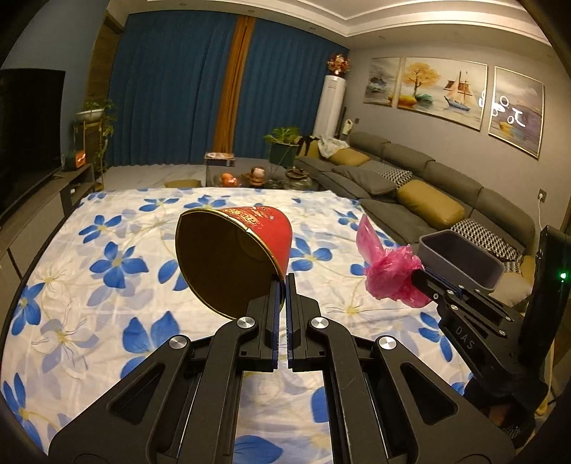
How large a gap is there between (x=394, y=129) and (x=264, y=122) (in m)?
1.898

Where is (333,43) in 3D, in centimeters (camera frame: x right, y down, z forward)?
(86.8, -312.1, 263.8)

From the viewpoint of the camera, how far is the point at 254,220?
4.91 inches

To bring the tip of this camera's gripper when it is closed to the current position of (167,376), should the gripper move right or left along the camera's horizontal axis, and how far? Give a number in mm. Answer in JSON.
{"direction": "left", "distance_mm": 36}

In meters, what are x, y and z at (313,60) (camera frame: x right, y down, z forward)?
(0.502, -2.687, 2.735)

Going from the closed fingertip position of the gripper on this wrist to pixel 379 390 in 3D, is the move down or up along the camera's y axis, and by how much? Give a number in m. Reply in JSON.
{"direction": "down", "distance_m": 0.021}

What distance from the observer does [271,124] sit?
3.103 metres

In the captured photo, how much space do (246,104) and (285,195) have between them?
9.262 feet

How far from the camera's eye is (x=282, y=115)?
10.116 feet

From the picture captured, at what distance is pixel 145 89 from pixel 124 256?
3127 mm

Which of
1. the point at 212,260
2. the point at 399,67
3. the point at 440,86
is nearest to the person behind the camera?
the point at 212,260

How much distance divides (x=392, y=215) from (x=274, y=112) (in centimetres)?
245.5

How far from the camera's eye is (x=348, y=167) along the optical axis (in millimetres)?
2141

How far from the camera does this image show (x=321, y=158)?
2739mm

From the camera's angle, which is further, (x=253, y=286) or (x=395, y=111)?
(x=395, y=111)

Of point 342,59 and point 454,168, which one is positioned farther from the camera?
point 342,59

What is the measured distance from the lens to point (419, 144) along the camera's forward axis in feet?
6.586

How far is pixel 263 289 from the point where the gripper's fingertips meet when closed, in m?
0.030

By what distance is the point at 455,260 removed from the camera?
0.502 meters

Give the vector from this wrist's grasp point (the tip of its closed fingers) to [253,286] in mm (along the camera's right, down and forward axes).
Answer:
(-21, 9, 27)

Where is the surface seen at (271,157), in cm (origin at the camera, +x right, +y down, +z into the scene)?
(-7.8, -46.5, 140.3)

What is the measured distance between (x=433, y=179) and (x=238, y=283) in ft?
7.331

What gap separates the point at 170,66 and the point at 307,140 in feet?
7.398

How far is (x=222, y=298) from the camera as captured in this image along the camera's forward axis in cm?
14.5

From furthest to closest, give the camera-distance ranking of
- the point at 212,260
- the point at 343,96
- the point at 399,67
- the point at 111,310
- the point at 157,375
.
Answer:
1. the point at 343,96
2. the point at 399,67
3. the point at 111,310
4. the point at 212,260
5. the point at 157,375

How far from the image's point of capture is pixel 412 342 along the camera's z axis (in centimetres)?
23.8

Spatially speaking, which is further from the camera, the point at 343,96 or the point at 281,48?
the point at 343,96
